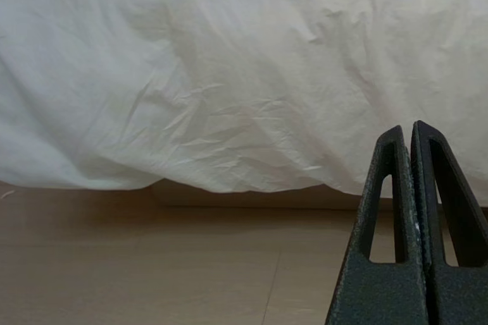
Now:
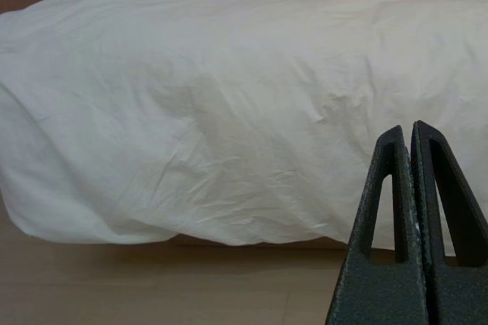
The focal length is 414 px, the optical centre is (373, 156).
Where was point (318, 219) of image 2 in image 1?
[311, 160]
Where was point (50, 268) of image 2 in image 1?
[22, 229]
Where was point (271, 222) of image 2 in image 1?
[259, 165]
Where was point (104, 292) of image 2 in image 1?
[79, 252]
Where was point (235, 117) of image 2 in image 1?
[215, 37]
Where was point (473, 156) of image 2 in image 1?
[487, 81]
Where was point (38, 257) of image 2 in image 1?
[10, 217]
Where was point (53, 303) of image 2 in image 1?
[23, 263]
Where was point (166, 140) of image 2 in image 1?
[139, 65]
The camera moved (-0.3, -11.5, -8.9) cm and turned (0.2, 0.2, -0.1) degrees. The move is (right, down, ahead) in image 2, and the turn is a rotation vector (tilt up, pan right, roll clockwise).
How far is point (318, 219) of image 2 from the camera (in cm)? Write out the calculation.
In image 1: (311, 160)
Lens distortion: small
Corrected for the turn = (311, 160) rotated by (-0.2, -0.2, 0.1) degrees = (310, 161)
Parallax in y = 161 - 219 = -58 px
Pixels from centre = 161 - 156 = 5 px
Depth = (focal length · move down - pixels from centre · move ahead) / parallax = (414 · (-11.5) - 5 · (-8.9)) / (-58) = (-4761 - (-44.5)) / (-58) = -4716.5 / (-58) = 81.3 cm
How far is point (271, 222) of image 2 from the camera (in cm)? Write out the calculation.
In image 1: (259, 165)
Lens distortion: small
Corrected for the turn = (259, 165) rotated by (-0.2, -0.2, 0.1) degrees = (257, 166)
Parallax in y = 166 - 222 = -56 px
Pixels from centre = 166 - 156 = 10 px
Depth = (focal length · move down - pixels from centre · move ahead) / parallax = (414 · (-11.5) - 10 · (-8.9)) / (-56) = (-4761 - (-89)) / (-56) = -4672 / (-56) = 83.4 cm
